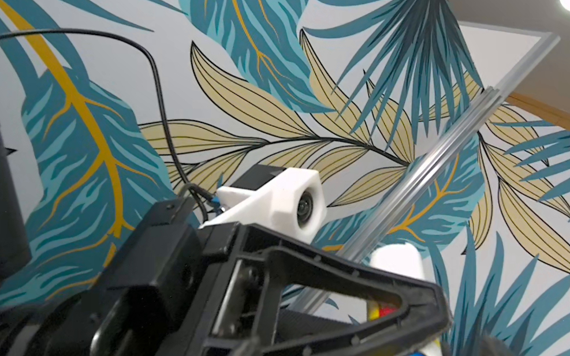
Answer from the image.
From where the picture was taken, the spot at [60, 67] is about 51.7 cm away.
From where the picture was taken, the spot at [177, 43] is about 53.5 cm away.
From where the picture was taken, the spot at [432, 291] is about 13.1 cm away.
From where the picture was taken, the spot at [120, 12] is about 50.4 cm away.
